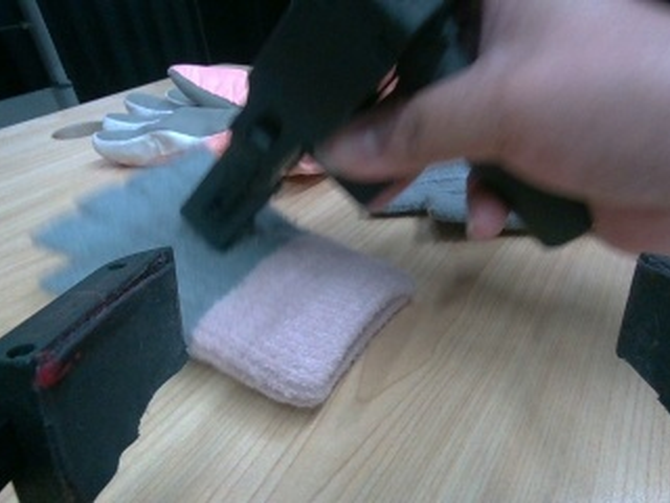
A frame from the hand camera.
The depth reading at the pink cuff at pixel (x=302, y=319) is 0.168 m.
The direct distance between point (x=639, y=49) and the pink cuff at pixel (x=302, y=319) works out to 0.128 m.
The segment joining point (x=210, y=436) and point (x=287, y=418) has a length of 0.026 m.
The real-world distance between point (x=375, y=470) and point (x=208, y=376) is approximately 0.073 m.
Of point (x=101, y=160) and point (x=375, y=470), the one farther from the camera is point (x=101, y=160).
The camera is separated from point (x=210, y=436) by 0.151 m.
